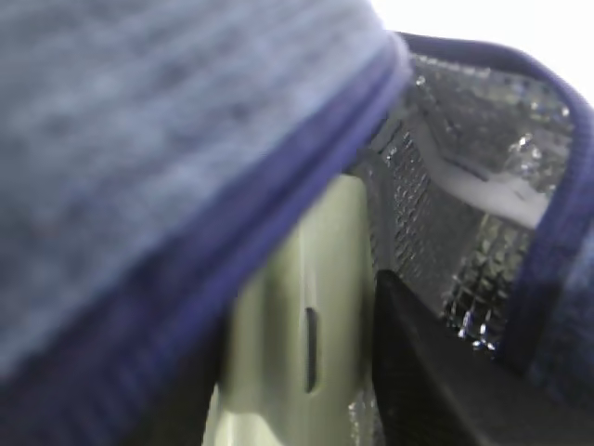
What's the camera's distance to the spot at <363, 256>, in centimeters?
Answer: 10.7
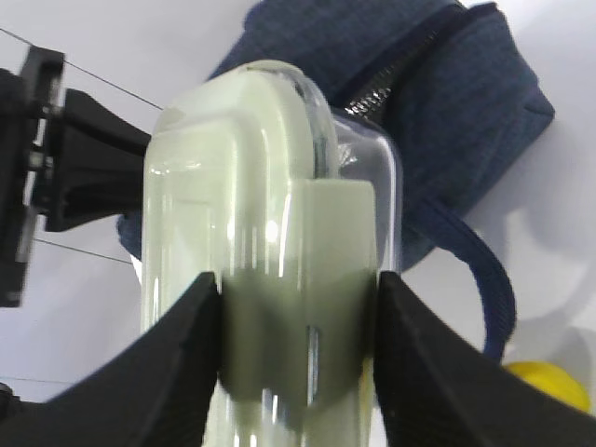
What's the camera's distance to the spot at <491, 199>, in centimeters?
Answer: 32.4
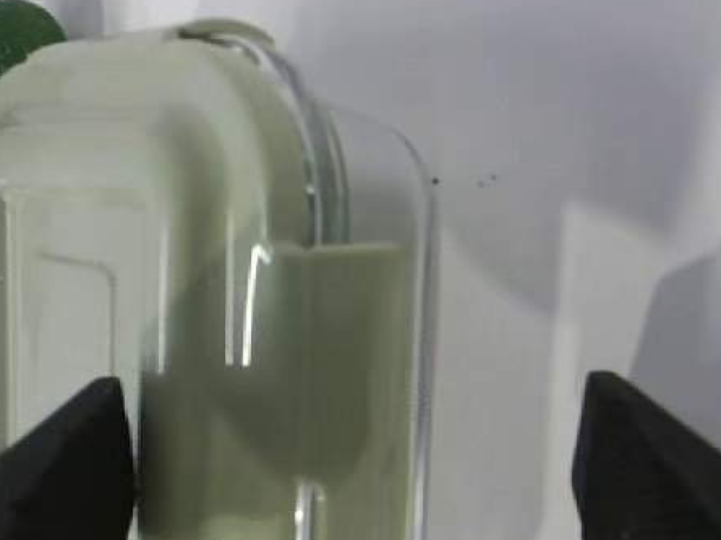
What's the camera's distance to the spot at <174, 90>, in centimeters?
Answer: 11.4
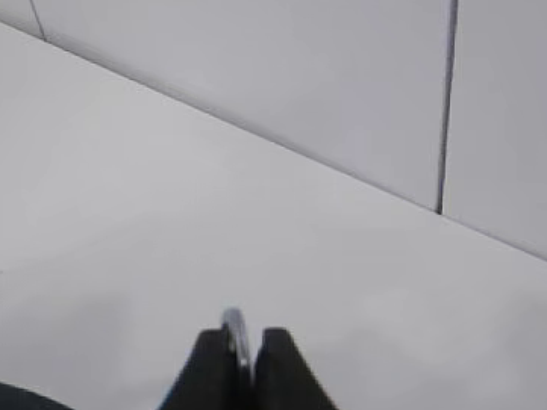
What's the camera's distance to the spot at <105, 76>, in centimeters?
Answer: 63.0
